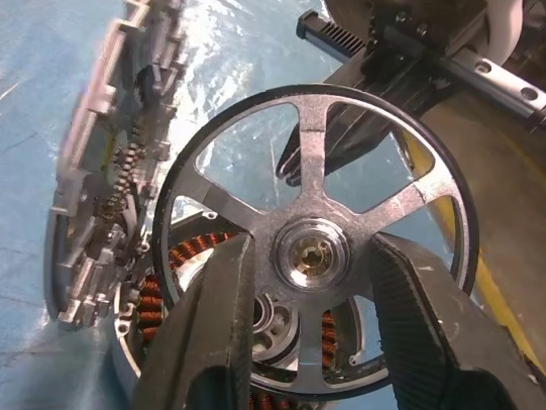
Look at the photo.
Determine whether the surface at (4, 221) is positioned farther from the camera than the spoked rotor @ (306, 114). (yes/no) yes
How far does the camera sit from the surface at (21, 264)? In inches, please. 6.4in
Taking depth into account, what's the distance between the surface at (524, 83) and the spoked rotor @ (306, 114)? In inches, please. 4.0in
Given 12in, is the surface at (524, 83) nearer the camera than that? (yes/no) yes
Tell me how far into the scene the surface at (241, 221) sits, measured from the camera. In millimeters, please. 97mm
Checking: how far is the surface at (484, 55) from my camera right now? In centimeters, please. 16.5cm
